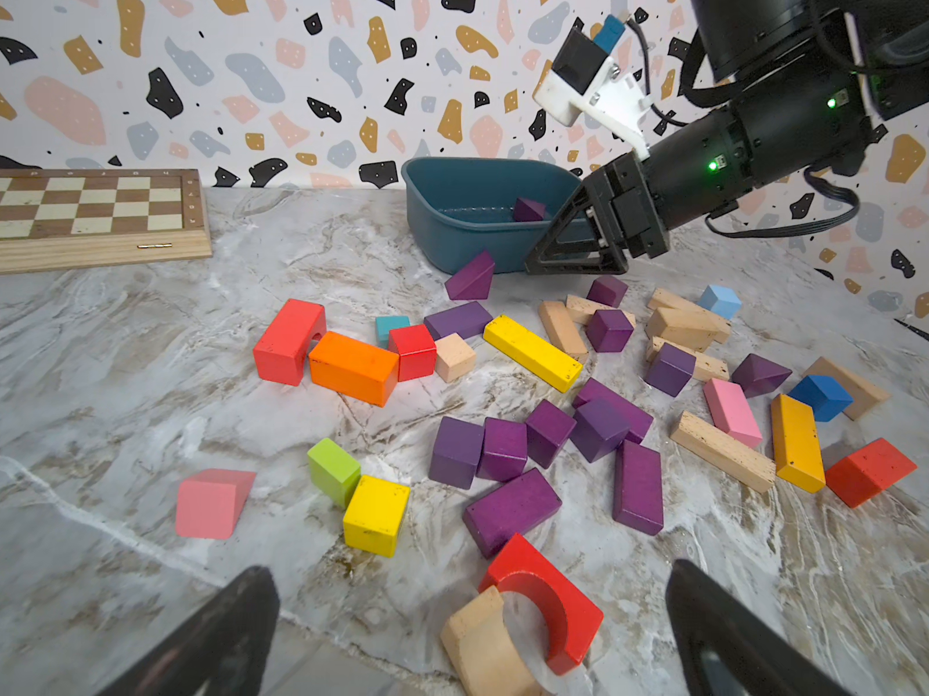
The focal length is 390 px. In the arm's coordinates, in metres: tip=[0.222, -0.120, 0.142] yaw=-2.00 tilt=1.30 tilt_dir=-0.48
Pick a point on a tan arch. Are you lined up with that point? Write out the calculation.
Tan arch: pixel (483, 638)
Where the gripper would land if it went straight down: (419, 691)
Error right in the picture ≈ 0.027 m
Error up in the picture ≈ 0.017 m
Picture right, in the arm's axes = (cos(yaw), sin(yaw)) = (cos(-2.00), sin(-2.00)) = (-0.416, -0.909)
Picture up, in the arm's axes = (-sin(yaw), cos(yaw)) = (0.909, -0.416)
Move = error right · picture right + error up · picture up = 0.027 · (-0.416, -0.909) + 0.017 · (0.909, -0.416) = (0.004, -0.032) m
Goal = tip + move = (0.222, -0.120) + (0.004, -0.032) = (0.226, -0.152) m
Length of the move = √(0.004² + (-0.032)²) = 0.032 m
Lined up (within 0.02 m)? 0.032 ≥ 0.02, so no
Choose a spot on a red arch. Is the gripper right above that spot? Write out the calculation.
Red arch: pixel (542, 597)
Where the gripper would land if it went straight down: (419, 691)
Error right in the picture ≈ 0.060 m
Error up in the picture ≈ 0.037 m
Picture right, in the arm's axes = (cos(yaw), sin(yaw)) = (cos(-2.00), sin(-2.00)) = (-0.416, -0.909)
Picture up, in the arm's axes = (-sin(yaw), cos(yaw)) = (0.909, -0.416)
Move = error right · picture right + error up · picture up = 0.060 · (-0.416, -0.909) + 0.037 · (0.909, -0.416) = (0.009, -0.070) m
Goal = tip + move = (0.222, -0.120) + (0.009, -0.070) = (0.231, -0.190) m
Length of the move = √(0.009² + (-0.070)²) = 0.071 m
Lined up (within 0.02 m)? 0.071 ≥ 0.02, so no
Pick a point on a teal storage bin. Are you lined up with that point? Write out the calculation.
Teal storage bin: pixel (445, 223)
Where the gripper would land if it went straight down: (419, 691)
Error right in the picture ≈ -0.016 m, after correcting for the viewing angle (in raw pixels, the point is right of the landing spot)
Error up in the picture ≈ 0.315 m
Picture right, in the arm's axes = (cos(yaw), sin(yaw)) = (cos(-2.00), sin(-2.00)) = (-0.416, -0.909)
Picture up, in the arm's axes = (-sin(yaw), cos(yaw)) = (0.909, -0.416)
Move = error right · picture right + error up · picture up = -0.016 · (-0.416, -0.909) + 0.315 · (0.909, -0.416) = (0.293, -0.116) m
Goal = tip + move = (0.222, -0.120) + (0.293, -0.116) = (0.515, -0.236) m
Length of the move = √(0.293² + (-0.116)²) = 0.315 m
Lined up (within 0.02 m)? 0.315 ≥ 0.02, so no
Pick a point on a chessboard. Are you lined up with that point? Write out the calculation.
Chessboard: pixel (54, 210)
Where the gripper would land if it went straight down: (419, 691)
Error right in the picture ≈ -0.334 m
Error up in the picture ≈ 0.281 m
Picture right, in the arm's axes = (cos(yaw), sin(yaw)) = (cos(-2.00), sin(-2.00)) = (-0.416, -0.909)
Picture up, in the arm's axes = (-sin(yaw), cos(yaw)) = (0.909, -0.416)
Move = error right · picture right + error up · picture up = -0.334 · (-0.416, -0.909) + 0.281 · (0.909, -0.416) = (0.394, 0.187) m
Goal = tip + move = (0.222, -0.120) + (0.394, 0.187) = (0.616, 0.067) m
Length of the move = √(0.394² + 0.187²) = 0.436 m
Lined up (within 0.02 m)? 0.436 ≥ 0.02, so no
